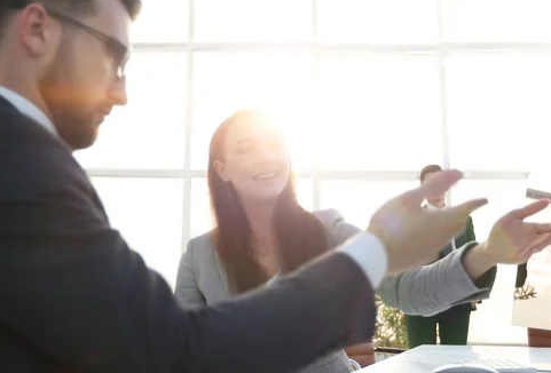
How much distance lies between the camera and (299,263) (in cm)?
170

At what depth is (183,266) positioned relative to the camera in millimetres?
1771

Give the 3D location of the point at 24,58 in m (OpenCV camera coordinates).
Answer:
(-0.31, -0.16, 0.72)

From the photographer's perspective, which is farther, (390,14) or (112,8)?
(390,14)

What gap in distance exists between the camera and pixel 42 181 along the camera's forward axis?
0.53 m

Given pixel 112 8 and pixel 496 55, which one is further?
pixel 496 55

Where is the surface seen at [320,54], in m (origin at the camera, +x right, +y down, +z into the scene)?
(0.43, -1.28, 5.70)

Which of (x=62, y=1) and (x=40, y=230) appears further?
(x=62, y=1)

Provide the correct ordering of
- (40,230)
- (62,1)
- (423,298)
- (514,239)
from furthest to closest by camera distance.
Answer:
(423,298), (514,239), (62,1), (40,230)

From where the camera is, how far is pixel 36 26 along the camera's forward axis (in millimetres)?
727

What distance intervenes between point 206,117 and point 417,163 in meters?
2.03

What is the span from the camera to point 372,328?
2.04 ft

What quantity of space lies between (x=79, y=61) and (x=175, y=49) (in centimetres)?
516

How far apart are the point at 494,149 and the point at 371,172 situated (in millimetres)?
1146

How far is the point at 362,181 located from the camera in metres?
5.54

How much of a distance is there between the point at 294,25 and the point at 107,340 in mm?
5503

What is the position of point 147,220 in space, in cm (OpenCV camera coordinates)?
(-121, 32, 553)

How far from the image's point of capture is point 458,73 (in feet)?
18.7

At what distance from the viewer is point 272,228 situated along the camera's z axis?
73.7 inches

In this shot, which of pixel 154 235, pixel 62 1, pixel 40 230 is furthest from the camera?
pixel 154 235

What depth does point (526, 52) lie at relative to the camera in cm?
570

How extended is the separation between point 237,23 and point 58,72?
205 inches

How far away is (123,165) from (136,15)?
484 centimetres
